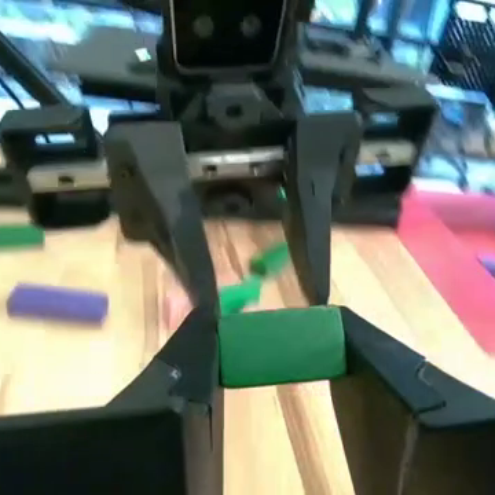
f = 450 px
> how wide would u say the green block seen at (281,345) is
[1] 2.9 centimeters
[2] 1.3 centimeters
[2] 1.3 centimeters
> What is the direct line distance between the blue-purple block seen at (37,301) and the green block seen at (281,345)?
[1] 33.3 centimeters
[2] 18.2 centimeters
[1] 33.3 centimeters
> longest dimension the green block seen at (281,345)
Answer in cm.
2.4 centimeters
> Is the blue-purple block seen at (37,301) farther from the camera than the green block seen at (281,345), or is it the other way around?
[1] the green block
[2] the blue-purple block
[2] the blue-purple block
